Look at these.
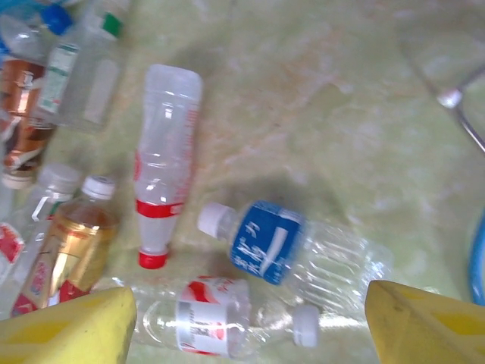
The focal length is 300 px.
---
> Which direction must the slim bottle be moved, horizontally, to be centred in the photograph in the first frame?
left
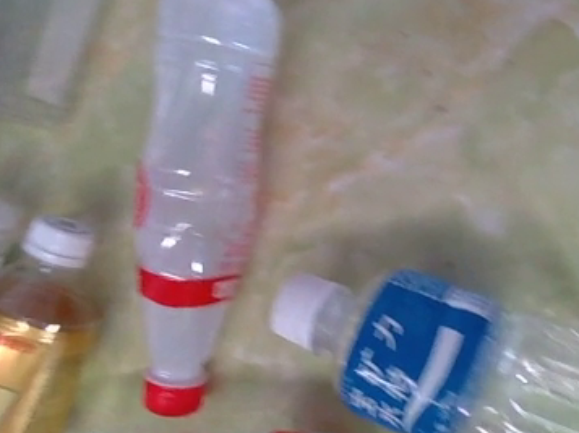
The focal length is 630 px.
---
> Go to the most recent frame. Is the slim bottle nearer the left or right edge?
right
